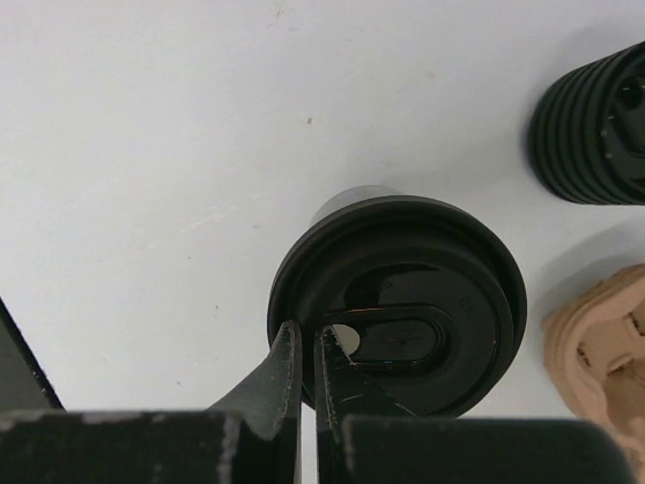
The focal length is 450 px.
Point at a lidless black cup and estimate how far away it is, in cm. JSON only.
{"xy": [602, 138], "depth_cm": 24.1}
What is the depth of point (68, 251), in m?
0.312
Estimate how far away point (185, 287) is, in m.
0.321
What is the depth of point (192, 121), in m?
0.301
